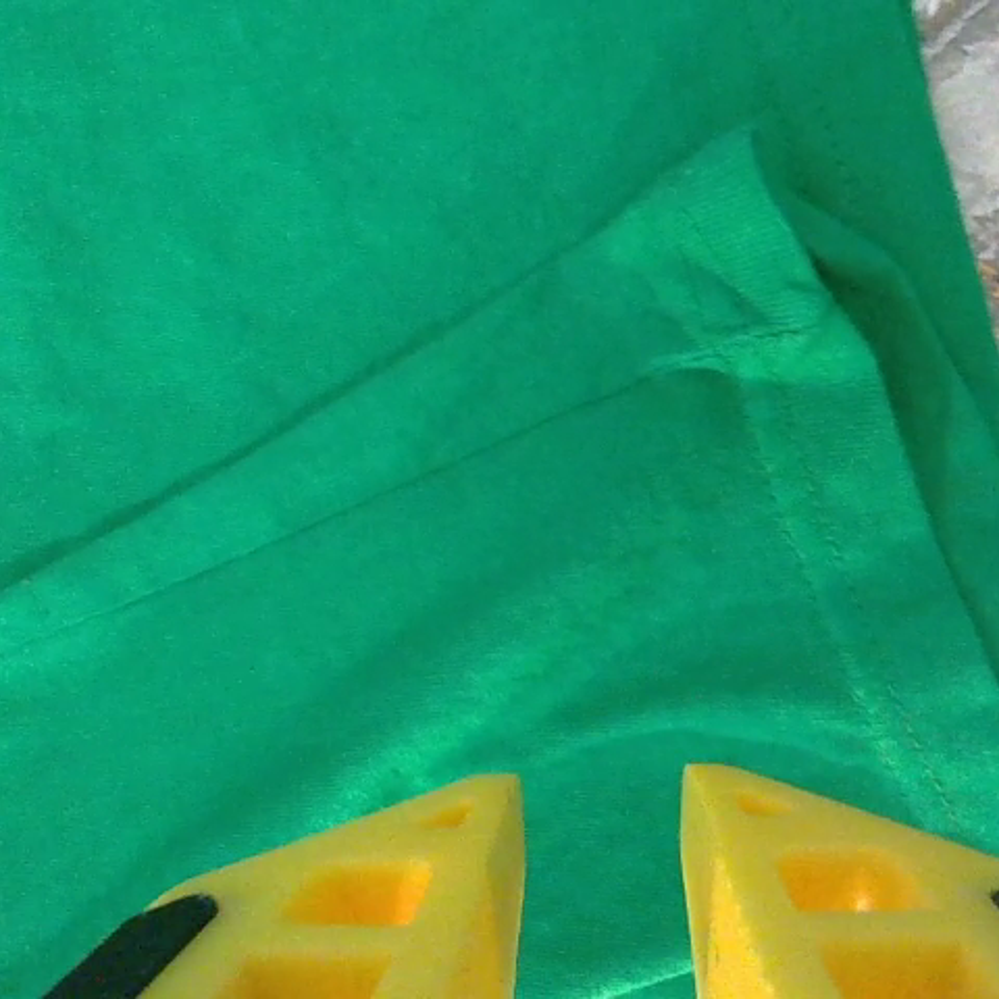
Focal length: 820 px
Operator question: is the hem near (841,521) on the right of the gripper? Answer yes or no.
yes
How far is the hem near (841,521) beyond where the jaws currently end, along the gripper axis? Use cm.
approximately 4.5 centimetres
